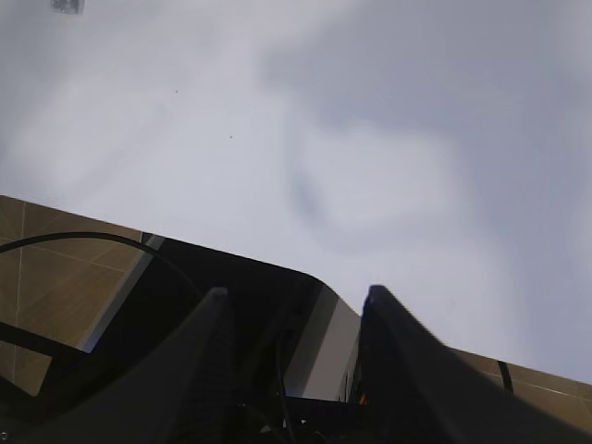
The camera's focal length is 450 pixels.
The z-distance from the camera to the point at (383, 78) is 29 centimeters.
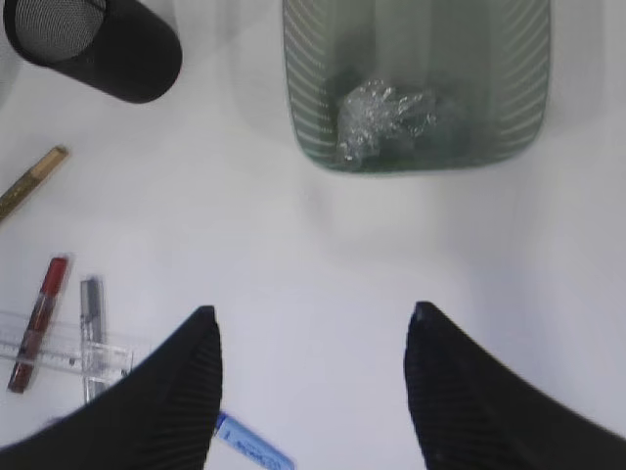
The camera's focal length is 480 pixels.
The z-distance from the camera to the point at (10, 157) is 45 centimeters.
